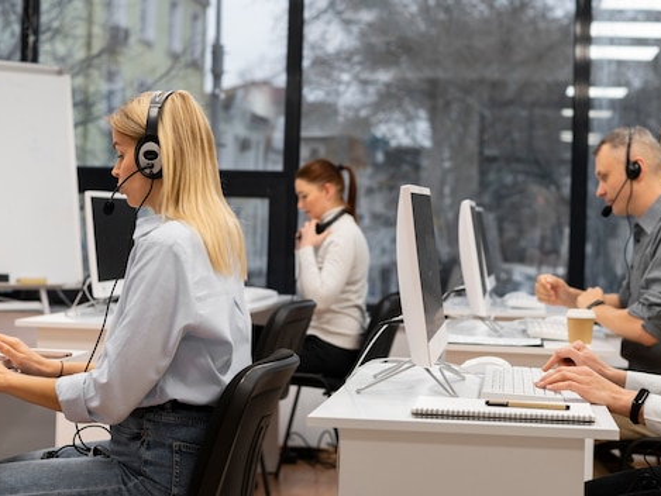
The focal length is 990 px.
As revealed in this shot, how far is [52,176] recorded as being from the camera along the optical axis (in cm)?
455

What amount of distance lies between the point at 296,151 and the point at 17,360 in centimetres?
316

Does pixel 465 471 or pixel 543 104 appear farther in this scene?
pixel 543 104

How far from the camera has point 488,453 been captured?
1.69 m

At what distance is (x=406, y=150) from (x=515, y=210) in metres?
0.63

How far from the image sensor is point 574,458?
5.47 feet

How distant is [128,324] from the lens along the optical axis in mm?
1691

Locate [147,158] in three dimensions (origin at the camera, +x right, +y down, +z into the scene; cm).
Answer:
(-34, -17, 185)

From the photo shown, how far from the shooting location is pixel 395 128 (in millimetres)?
5005

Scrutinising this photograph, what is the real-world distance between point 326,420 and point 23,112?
131 inches

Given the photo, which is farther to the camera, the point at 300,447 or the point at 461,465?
the point at 300,447

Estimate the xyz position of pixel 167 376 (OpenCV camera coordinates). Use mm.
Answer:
(-285, 225, 1731)

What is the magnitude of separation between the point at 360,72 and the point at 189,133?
3246 mm

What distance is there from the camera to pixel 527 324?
349cm

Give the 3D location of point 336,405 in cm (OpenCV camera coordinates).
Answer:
(1, 29, 183)

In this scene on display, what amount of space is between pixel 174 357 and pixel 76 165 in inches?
135

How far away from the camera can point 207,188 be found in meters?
1.87

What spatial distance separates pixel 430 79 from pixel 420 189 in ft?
9.68

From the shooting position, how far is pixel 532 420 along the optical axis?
168 centimetres

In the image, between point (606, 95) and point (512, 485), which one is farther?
point (606, 95)

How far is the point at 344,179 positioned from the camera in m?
4.71
